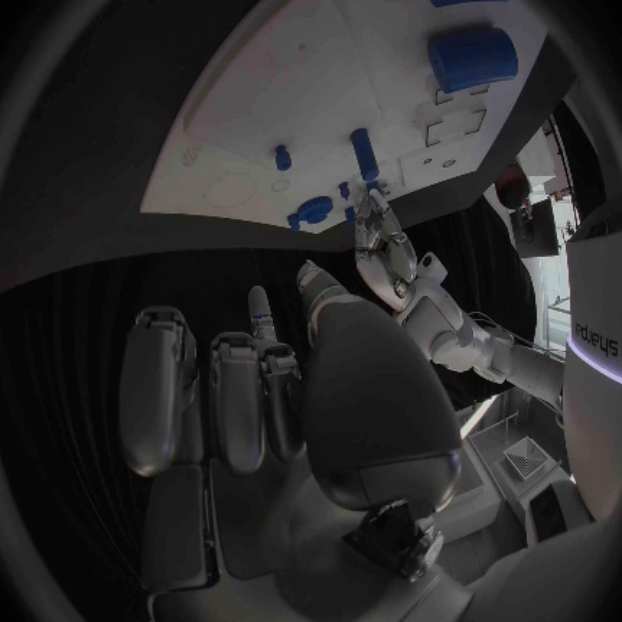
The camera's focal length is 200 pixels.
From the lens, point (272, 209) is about 11.0 inches away.
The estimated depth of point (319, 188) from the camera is 10.1 inches.
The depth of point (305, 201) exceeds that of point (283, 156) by 5.8 inches.
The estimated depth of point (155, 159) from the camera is 4.3 inches.
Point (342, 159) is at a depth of 7.5 inches.
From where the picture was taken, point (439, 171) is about 9.9 inches away.
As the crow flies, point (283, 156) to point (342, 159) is 3.3 inches.
